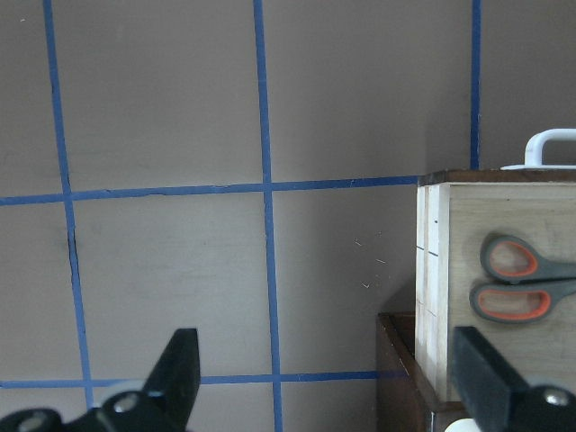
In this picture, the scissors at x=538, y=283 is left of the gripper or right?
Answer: Right.
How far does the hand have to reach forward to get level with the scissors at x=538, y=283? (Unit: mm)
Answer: 192 mm.
